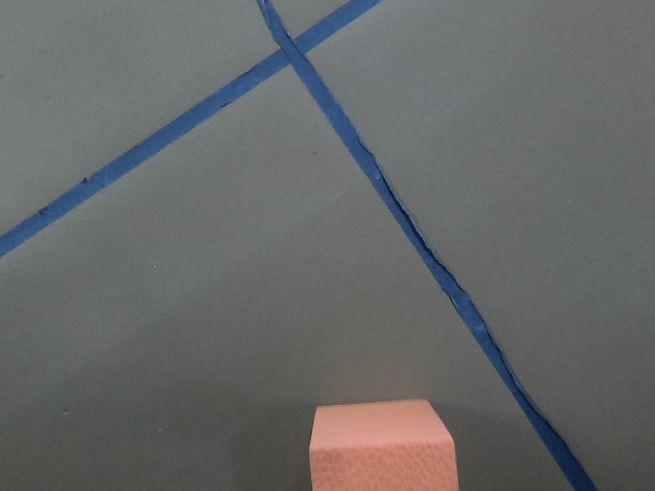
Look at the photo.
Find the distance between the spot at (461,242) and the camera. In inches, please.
10.6 inches.
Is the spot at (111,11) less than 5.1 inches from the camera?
No.
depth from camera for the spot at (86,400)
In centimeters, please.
27.3 centimeters.
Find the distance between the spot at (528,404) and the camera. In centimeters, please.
26.3 centimeters.
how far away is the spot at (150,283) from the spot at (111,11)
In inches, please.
6.0 inches.
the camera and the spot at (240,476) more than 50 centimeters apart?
No.
